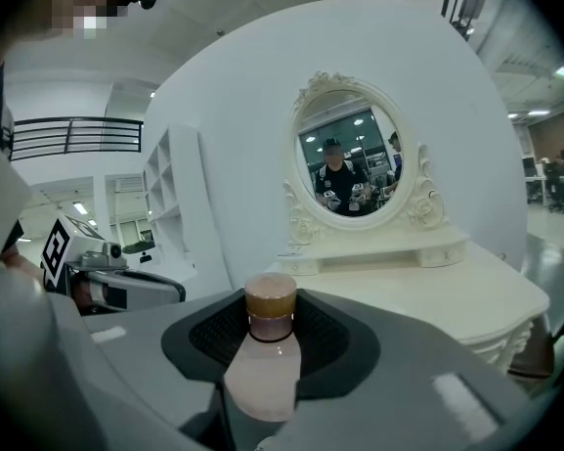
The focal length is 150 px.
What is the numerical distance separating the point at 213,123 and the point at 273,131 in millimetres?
577

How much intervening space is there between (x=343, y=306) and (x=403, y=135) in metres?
0.660

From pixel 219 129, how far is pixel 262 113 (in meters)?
0.391

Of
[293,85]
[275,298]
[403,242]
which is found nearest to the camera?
[275,298]

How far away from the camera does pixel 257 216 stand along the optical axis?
867 millimetres

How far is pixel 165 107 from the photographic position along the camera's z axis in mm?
1266

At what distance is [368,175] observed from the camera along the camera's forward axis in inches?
21.32

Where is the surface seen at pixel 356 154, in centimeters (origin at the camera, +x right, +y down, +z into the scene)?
(31.1, -29.5, 54.3)

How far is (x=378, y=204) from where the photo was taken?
54.2cm

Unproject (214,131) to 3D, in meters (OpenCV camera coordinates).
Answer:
(-0.495, -0.690, 0.913)

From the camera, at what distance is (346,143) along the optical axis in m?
0.549

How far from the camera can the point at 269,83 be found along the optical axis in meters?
0.626

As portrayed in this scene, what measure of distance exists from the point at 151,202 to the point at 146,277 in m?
1.644

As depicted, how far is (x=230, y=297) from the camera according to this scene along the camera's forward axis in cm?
8.9

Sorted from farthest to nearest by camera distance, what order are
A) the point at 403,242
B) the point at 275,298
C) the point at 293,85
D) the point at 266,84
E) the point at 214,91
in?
1. the point at 214,91
2. the point at 266,84
3. the point at 293,85
4. the point at 403,242
5. the point at 275,298

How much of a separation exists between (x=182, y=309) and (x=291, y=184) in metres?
0.651

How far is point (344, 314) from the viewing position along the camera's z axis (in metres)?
0.068

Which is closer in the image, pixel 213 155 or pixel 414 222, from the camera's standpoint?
pixel 414 222

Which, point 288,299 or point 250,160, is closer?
point 288,299

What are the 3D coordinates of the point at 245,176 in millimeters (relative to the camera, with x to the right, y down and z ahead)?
(-218, -296, 851)

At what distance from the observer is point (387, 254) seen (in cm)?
51.5

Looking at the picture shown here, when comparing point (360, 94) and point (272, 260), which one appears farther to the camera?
point (272, 260)

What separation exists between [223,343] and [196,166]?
1.228 m
